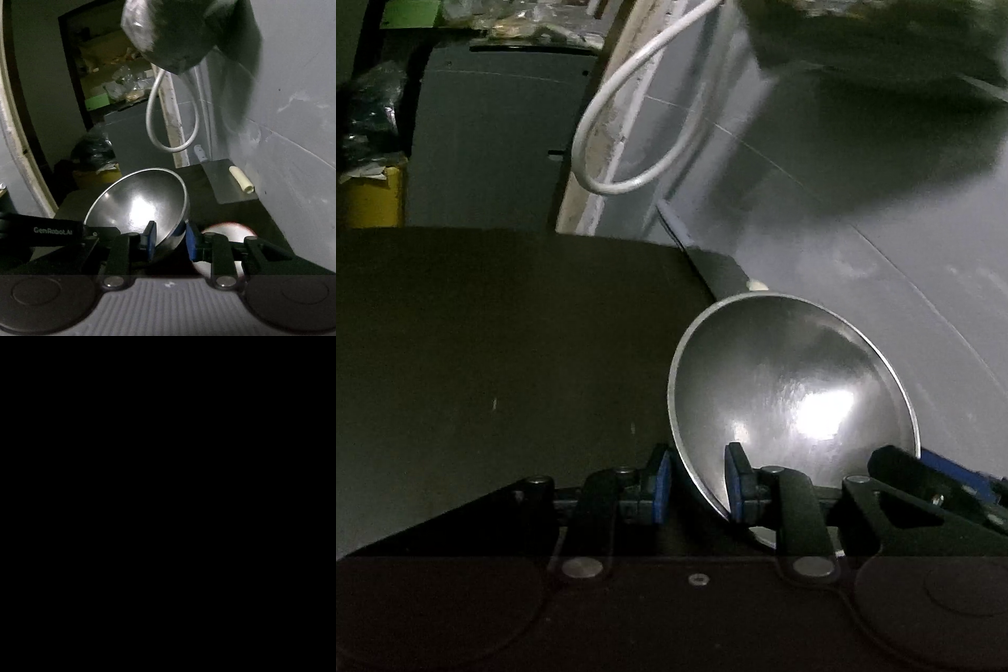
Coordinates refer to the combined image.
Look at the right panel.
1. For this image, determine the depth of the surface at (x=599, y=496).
It's roughly 0.084 m from the lens.
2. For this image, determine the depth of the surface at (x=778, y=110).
It's roughly 0.420 m from the lens.
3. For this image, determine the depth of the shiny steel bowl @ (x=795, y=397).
It's roughly 0.186 m from the lens.
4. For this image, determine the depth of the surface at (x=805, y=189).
It's roughly 0.391 m from the lens.
